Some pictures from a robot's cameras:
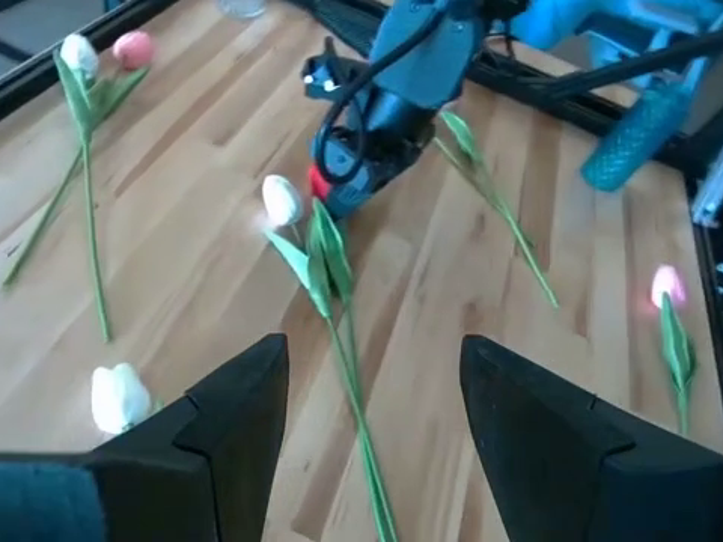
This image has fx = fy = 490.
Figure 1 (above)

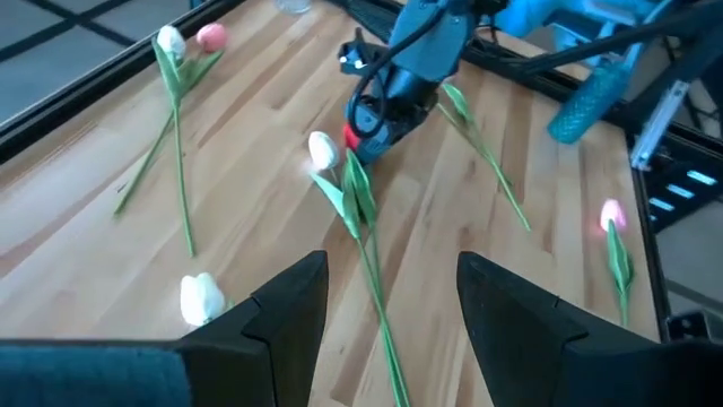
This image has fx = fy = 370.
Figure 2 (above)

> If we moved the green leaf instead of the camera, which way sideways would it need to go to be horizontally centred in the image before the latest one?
right
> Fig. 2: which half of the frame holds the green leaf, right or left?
left
